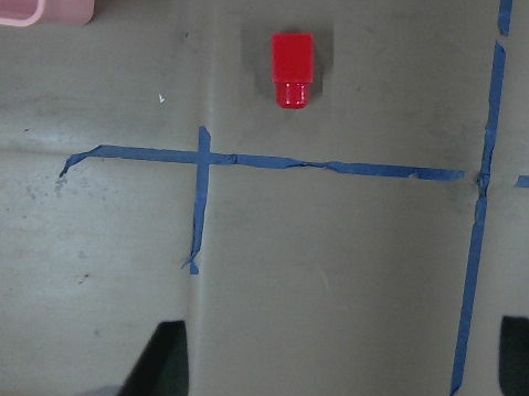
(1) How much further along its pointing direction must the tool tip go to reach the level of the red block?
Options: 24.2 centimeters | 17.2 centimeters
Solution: 24.2 centimeters
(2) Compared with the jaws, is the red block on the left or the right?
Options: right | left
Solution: left
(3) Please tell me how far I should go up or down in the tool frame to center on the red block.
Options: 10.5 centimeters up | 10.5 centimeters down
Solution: 10.5 centimeters up
